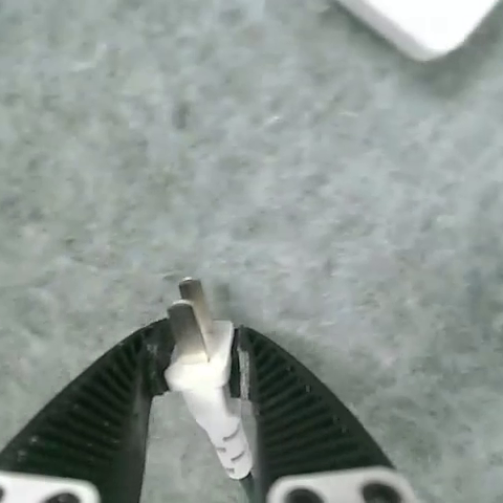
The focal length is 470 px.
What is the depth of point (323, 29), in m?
0.104
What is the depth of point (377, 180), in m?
0.113
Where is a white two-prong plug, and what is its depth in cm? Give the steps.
Pixel: (203, 384)
Edges: (168, 384), (230, 376)
Size in the image = sqrt((230 - 168)^2 + (384 - 376)^2) = 63 px
Physical size: about 1.5 cm
Depth = focal length * physical size / size in the image = 470 * 1.5 / 63 = 11.2 cm
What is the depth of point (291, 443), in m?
0.086
